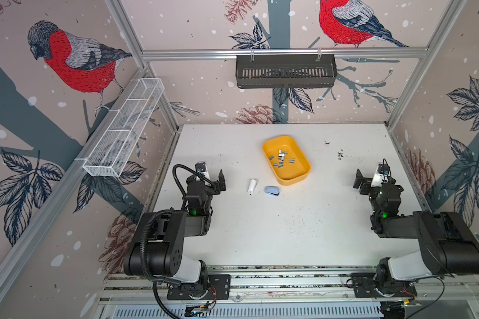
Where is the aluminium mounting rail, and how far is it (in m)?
(313, 292), 0.743 m
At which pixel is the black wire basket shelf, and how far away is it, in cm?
(261, 73), 108.0 cm
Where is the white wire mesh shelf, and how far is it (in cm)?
(109, 155), 71.9 cm
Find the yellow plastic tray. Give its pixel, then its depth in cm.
(289, 163), 107.2 cm
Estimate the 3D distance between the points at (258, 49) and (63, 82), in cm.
66.4
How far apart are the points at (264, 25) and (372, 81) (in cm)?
57.0
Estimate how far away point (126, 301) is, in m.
0.740
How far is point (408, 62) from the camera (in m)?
0.992
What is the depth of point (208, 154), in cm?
111.8
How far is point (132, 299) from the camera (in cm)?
73.6
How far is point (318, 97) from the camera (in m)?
1.160
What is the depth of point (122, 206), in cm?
86.6
